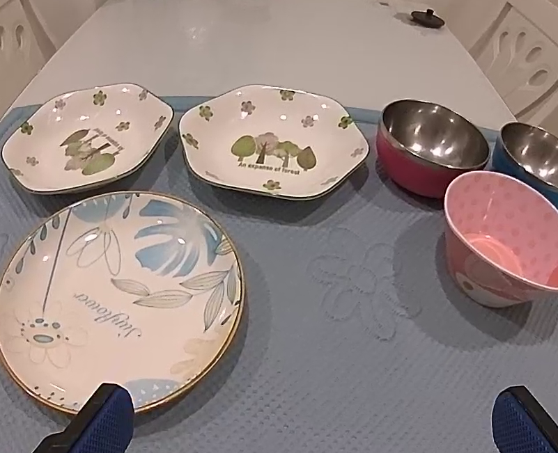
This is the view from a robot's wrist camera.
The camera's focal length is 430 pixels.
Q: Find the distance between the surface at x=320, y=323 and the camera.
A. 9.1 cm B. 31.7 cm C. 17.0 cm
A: B. 31.7 cm
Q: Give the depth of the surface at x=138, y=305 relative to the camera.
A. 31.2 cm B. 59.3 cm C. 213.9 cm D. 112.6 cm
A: A. 31.2 cm
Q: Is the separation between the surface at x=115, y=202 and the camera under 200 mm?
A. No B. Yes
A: A. No
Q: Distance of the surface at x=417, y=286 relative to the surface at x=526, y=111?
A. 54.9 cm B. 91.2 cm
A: A. 54.9 cm
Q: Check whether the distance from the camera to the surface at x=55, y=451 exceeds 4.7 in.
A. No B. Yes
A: A. No
